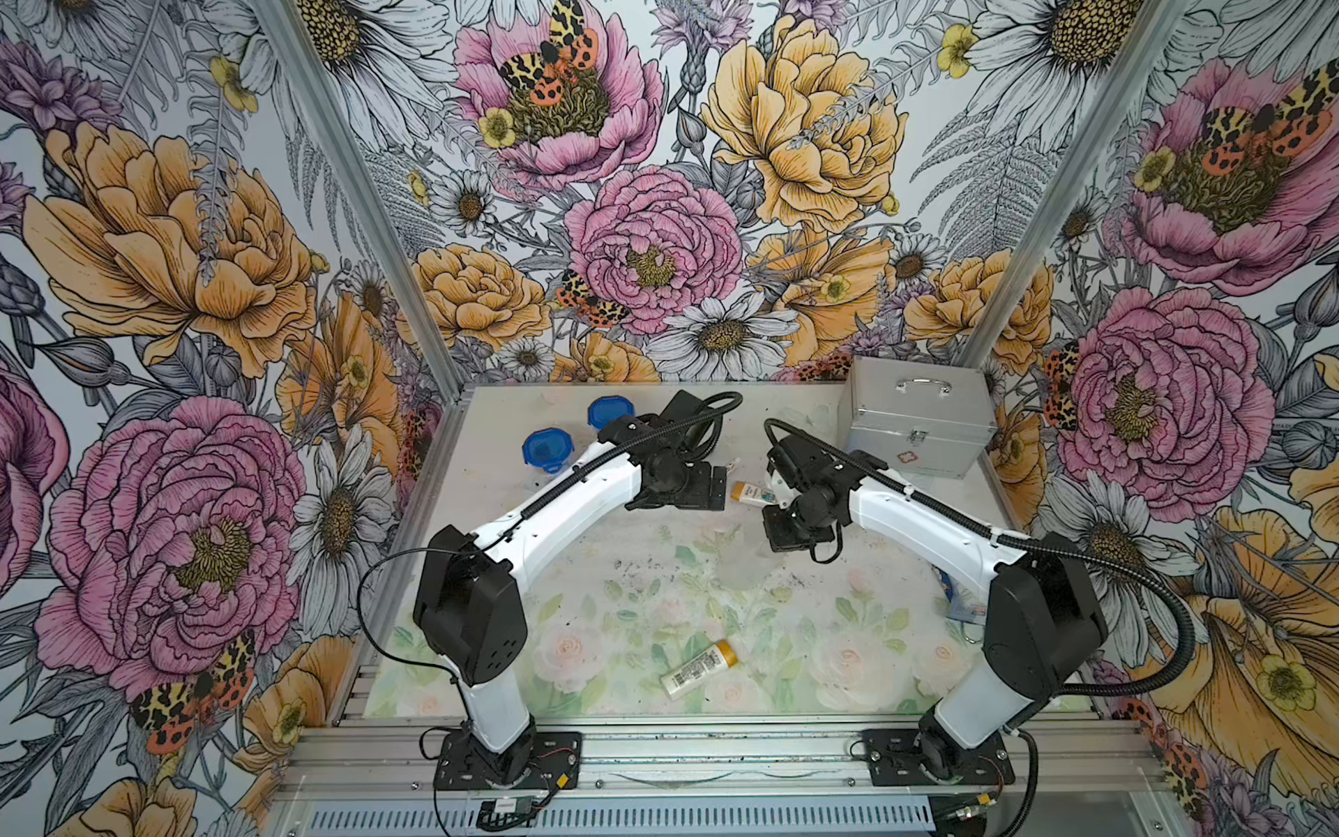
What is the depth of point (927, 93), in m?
0.82
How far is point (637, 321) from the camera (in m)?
1.14
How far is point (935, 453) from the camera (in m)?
1.02
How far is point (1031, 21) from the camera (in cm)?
75.3
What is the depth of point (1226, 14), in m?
0.66
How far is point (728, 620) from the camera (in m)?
0.89
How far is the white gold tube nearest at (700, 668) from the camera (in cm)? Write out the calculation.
Edges: (666, 688), (735, 648)
Real size ≈ 12.3 cm
Size in pixels = √((735 - 666)² + (688 - 648)²) = 80 px
Focal length ≈ 530 px
Distance from the camera = focal length × real size / size in pixels = 530 × 12.3 / 80 = 81.5 cm
